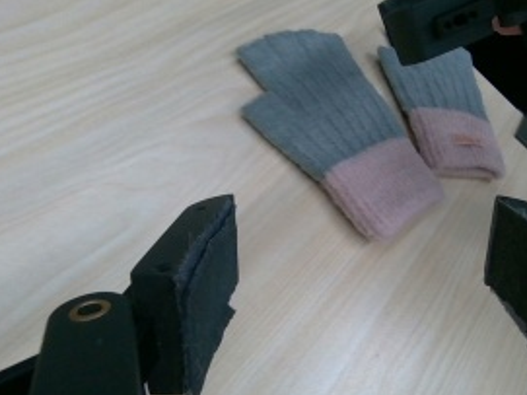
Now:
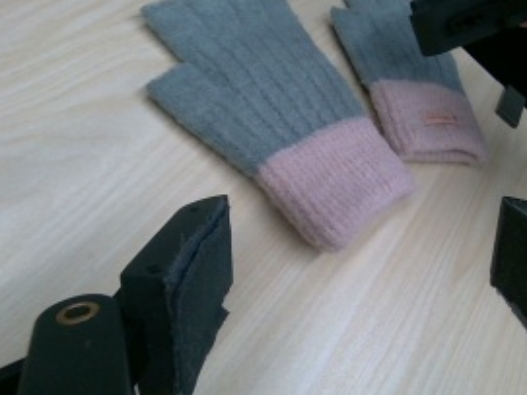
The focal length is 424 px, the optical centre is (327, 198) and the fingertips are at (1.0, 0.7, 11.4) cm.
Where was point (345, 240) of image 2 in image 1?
[390, 232]
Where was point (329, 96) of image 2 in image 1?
[377, 120]
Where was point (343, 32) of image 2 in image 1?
[387, 67]
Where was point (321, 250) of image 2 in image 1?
[371, 239]
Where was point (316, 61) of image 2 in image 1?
[366, 91]
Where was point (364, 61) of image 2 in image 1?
[405, 91]
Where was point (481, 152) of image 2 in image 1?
[500, 170]
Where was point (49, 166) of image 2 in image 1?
[176, 166]
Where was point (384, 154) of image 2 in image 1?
[420, 168]
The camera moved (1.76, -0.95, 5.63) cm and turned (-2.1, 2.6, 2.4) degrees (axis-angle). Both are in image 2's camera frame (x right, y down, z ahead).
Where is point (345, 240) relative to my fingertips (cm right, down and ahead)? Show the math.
Match in image 1: (390, 232)
Lens distortion: small
With the camera's turn undone = (390, 232) rotated by (2.1, -2.6, -2.4) degrees = (371, 214)
Parallax in x = 371 − 345 = 26 px
Pixels from centre = 371 − 327 = 44 px
Depth = (focal length × move right − pixels from centre × move ahead) / parallax = (424 × 1.76 − 44 × 5.63) / 26 = (746.24 − 247.72) / 26 = 498.52 / 26 = 19.2 cm
Right of the camera = (x − centre x) × depth / focal length = (345 − 327) × 19.2 / 424 = 0.8 cm
Down from the camera = (y − centre y) × depth / focal length = (240 − 198) × 19.2 / 424 = 1.9 cm
From the fingertips = (right, down, depth) − fingertips = (0.8, 1.9, 19.2) − (1.0, 0.7, 11.4) = (-0.2, 1.2, 7.8) cm
Between the fingers? no
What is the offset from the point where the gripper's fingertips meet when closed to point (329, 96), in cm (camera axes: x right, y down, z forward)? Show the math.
Match in image 1: (377, 120)
Lens distortion: small
With the camera's turn undone = (377, 120) rotated by (2.1, -2.6, -2.4) degrees = (354, 103)
Parallax in x = 354 − 329 = 25 px
Pixels from centre = 354 − 327 = 27 px
Depth = (focal length × move right − pixels from centre × move ahead) / parallax = (424 × 1.76 − 27 × 5.63) / 25 = (746.24 − 152.01) / 25 = 594.23 / 25 = 23.8 cm
Right of the camera = (x − centre x) × depth / focal length = (329 − 327) × 23.8 / 424 = 0.1 cm
Down from the camera = (y − centre y) × depth / focal length = (96 − 198) × 23.8 / 424 = -5.7 cm
From the fingertips = (right, down, depth) − fingertips = (0.1, -5.7, 23.8) − (1.0, 0.7, 11.4) = (-0.9, -6.4, 12.4) cm
Between the fingers? no
